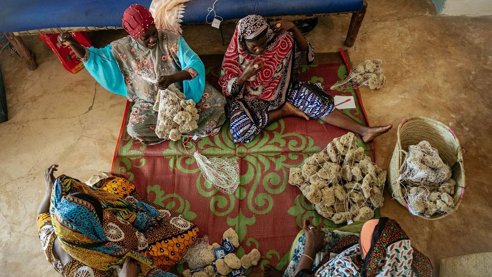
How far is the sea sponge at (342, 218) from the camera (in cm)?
236.1
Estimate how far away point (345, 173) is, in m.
2.482
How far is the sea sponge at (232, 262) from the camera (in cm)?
226.0
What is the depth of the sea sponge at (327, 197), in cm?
240.4
